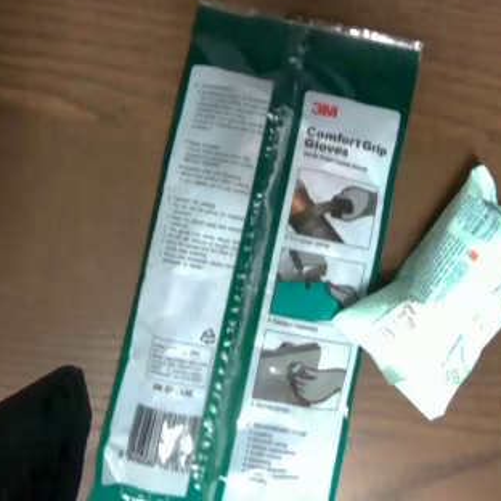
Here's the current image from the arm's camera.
The distance of the wipes pack seen at x=482, y=262 from the barcode seen at x=161, y=437 is about 198 millimetres.
The width of the barcode seen at x=161, y=437 is 34 millimetres.
